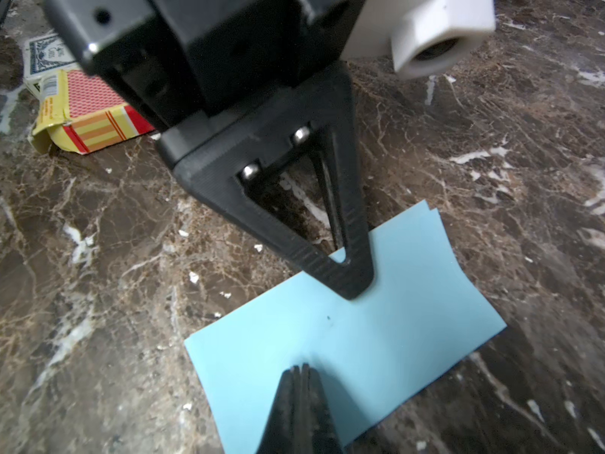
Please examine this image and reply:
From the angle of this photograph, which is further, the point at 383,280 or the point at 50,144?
the point at 50,144

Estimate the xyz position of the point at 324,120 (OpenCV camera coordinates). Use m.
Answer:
(0.007, -0.034, 0.088)

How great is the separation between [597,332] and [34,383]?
0.776ft

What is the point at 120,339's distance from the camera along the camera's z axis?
0.108m

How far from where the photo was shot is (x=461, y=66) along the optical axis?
0.221 meters

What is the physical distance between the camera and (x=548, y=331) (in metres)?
0.111

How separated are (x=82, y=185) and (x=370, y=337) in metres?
0.182

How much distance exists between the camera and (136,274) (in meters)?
0.123

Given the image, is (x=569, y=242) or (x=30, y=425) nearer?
(x=30, y=425)

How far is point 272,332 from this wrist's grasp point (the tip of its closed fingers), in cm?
1.9

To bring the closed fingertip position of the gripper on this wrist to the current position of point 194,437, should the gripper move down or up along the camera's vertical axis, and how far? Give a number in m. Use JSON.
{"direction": "down", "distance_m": 0.019}

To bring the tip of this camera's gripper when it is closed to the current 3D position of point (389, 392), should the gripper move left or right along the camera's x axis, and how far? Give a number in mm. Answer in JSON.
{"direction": "right", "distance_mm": 35}

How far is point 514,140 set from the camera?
17.3 centimetres

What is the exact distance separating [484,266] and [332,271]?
0.268ft

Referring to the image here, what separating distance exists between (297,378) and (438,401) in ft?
0.189

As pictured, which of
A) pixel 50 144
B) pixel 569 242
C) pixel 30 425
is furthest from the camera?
pixel 50 144

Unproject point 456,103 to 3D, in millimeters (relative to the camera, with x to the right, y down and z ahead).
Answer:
(114, -85, 194)

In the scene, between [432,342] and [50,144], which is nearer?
[432,342]

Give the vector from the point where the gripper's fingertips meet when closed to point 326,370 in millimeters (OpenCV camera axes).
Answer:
(11, 0, 5)

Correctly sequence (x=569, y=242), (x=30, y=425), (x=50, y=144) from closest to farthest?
1. (x=30, y=425)
2. (x=569, y=242)
3. (x=50, y=144)

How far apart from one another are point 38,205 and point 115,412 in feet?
0.408

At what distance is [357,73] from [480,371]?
208mm

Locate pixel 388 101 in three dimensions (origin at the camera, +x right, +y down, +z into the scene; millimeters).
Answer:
(64, -87, 195)

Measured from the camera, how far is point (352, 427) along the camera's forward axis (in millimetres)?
92

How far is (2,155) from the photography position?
0.165 meters

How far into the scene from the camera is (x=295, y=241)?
0.309 feet

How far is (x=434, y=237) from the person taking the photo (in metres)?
0.125
